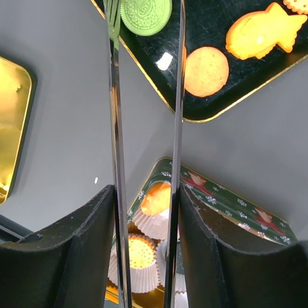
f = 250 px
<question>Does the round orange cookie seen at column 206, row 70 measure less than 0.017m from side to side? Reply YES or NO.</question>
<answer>NO</answer>
